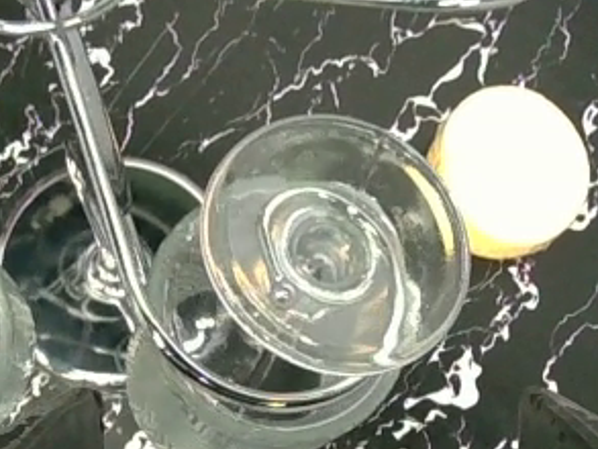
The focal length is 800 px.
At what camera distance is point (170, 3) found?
56.0 centimetres

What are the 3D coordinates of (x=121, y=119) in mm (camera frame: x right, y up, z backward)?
(-114, 67, -527)

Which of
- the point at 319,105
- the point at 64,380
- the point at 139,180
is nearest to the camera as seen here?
the point at 64,380

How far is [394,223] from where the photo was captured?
6.50 inches

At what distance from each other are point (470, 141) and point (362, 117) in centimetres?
7.9

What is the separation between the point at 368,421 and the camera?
484 millimetres

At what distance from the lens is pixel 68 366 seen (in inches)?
18.31

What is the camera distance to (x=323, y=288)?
6.17 inches

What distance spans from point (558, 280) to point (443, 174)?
0.366ft

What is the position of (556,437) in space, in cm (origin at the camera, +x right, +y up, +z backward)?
(4.1, -3.4, -12.2)

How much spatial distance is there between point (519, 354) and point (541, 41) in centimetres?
23.4

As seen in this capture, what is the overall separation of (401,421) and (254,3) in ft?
0.988

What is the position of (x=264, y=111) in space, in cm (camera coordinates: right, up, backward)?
(-2.3, 7.4, -54.4)

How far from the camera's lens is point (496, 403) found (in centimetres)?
50.0

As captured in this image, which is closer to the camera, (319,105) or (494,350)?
(494,350)

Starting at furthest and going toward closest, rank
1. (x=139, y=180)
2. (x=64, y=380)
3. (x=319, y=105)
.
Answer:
(x=319, y=105) > (x=139, y=180) > (x=64, y=380)

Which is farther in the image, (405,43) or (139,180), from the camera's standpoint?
(405,43)

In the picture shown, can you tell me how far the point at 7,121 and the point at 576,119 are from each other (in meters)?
0.388

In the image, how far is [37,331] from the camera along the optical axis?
469 mm

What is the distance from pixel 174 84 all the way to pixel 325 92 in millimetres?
101

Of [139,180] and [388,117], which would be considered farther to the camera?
[388,117]

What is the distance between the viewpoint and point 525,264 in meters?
0.534

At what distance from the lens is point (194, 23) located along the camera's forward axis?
1.831 feet
